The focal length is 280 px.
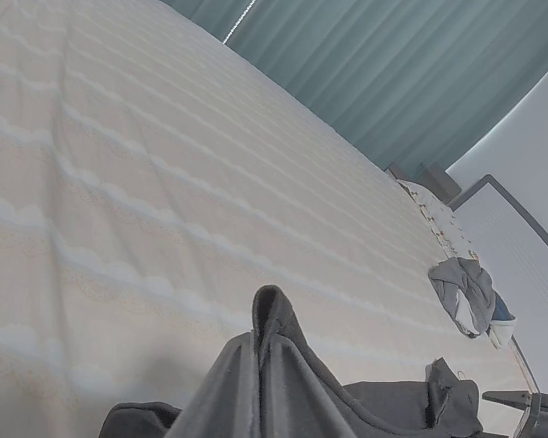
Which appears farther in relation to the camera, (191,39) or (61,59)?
(191,39)

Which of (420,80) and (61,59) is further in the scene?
(420,80)

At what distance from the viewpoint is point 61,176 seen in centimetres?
19.4

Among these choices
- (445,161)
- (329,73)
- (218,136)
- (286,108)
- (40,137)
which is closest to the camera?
(40,137)

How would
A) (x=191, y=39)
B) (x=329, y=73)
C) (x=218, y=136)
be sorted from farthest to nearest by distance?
(x=329, y=73) > (x=191, y=39) > (x=218, y=136)

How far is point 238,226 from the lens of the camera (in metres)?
0.322

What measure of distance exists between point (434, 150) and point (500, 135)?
1.584 ft

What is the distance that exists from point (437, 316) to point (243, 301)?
21.76 inches

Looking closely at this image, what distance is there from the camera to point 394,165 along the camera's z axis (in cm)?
186.0

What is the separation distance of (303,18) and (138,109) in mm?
1300

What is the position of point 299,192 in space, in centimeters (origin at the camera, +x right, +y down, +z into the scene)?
(4.6, -4.6, 50.4)

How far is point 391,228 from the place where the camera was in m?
0.802

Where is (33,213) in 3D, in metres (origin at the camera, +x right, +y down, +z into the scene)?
(-0.167, -0.001, 0.158)

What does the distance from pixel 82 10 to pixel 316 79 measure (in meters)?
1.274

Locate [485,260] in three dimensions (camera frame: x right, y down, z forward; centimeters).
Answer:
(115.7, 24.4, 135.1)

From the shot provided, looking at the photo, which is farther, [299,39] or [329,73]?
[329,73]

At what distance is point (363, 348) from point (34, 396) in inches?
13.20

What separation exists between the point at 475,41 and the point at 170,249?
1.974 m

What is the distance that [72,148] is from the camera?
218 millimetres

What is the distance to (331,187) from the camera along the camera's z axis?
649 mm

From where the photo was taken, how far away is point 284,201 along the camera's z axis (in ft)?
1.448

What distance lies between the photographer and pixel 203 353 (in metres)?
0.195

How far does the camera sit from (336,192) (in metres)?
0.662
